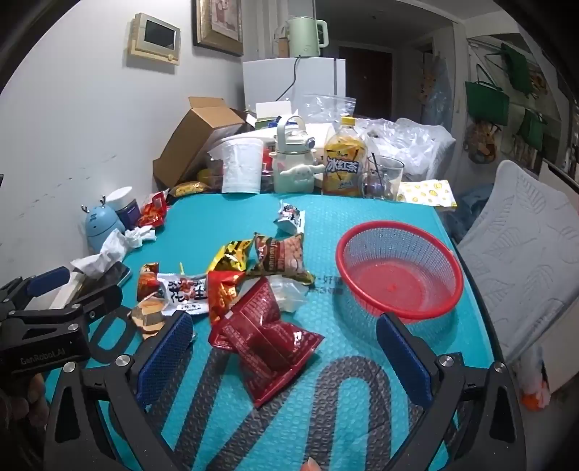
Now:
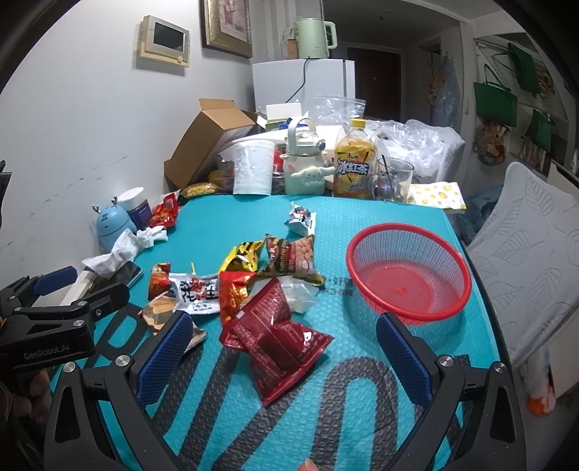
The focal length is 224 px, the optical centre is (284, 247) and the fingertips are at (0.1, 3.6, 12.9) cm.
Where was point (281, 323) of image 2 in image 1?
[271, 323]
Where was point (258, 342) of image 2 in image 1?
[247, 342]
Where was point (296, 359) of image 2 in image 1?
[287, 360]
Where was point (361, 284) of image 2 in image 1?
[351, 283]
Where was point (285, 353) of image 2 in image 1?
[276, 353]
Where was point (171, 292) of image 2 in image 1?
[159, 293]
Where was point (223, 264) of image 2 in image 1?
[211, 263]
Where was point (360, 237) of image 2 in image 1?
[350, 235]
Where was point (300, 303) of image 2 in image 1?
[290, 302]
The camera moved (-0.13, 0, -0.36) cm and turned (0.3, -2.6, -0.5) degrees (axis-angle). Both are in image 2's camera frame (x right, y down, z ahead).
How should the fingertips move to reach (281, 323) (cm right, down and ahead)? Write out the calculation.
Match in image 1: (271, 323)
Lens distortion: small
With the camera's turn undone = (271, 323) rotated by (-0.3, 2.6, 0.5) degrees = (280, 324)
Parallax in x = 280 - 281 = -1 px, too small to triangulate
Depth: about 20.7 cm
Right of the camera: about -0.3 cm
Down from the camera: about 7.3 cm
Offset = (right, down, depth) - fingertips = (-0.3, 7.3, 20.7) - (0.1, 3.6, 12.9) = (-0.4, 3.7, 7.8) cm
Between the fingers? no
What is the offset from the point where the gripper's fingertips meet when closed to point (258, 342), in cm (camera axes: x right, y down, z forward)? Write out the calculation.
Match in image 1: (247, 342)
Lens distortion: small
With the camera's turn undone = (247, 342) rotated by (-0.3, 2.6, 0.5) degrees = (256, 342)
Parallax in x = 256 - 258 = -2 px, too small to triangulate
Depth: about 18.9 cm
Right of the camera: about -2.4 cm
Down from the camera: about 8.6 cm
Offset = (right, down, depth) - fingertips = (-2.4, 8.6, 18.9) - (0.1, 3.6, 12.9) = (-2.5, 5.0, 6.0) cm
Between the fingers? no
